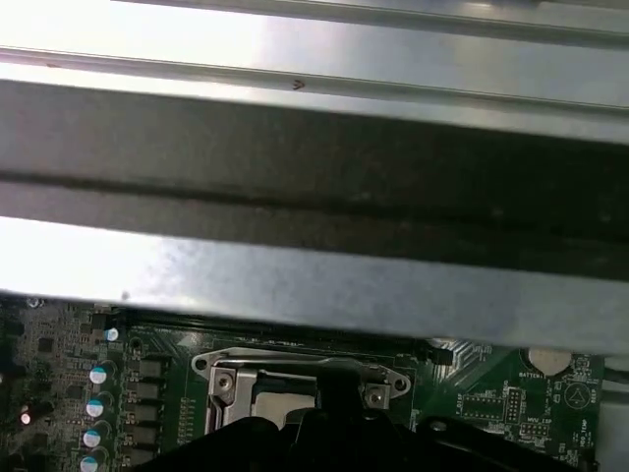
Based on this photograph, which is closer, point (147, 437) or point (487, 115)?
point (147, 437)

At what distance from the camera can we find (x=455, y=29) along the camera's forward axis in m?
0.208

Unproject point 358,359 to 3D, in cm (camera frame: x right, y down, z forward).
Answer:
(2.1, 5.4, 17.6)

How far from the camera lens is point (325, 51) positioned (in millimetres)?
207

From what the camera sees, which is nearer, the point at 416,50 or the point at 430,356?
the point at 430,356

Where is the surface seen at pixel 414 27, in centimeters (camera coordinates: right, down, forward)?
(5.5, -11.5, 20.8)

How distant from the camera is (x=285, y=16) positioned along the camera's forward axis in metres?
0.208

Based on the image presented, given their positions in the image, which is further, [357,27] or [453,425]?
[357,27]

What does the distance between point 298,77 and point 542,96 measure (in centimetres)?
13.1

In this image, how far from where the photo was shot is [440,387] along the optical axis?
7.18 inches

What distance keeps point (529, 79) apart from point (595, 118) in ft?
0.143

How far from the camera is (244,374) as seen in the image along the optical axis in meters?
0.177

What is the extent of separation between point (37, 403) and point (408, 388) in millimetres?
174

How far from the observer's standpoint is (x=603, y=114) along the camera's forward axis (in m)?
0.211

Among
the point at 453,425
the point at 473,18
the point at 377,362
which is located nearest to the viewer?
the point at 453,425

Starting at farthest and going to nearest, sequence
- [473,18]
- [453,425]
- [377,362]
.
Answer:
[473,18], [377,362], [453,425]

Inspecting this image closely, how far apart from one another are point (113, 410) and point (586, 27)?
1.015ft

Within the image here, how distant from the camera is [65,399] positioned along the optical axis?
0.597 feet

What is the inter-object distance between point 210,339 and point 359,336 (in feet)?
0.223

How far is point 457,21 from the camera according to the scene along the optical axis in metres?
0.207

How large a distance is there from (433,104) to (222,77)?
115 millimetres

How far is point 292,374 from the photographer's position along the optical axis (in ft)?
0.580

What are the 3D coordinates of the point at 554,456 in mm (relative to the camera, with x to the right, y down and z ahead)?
(115, 102, 182)
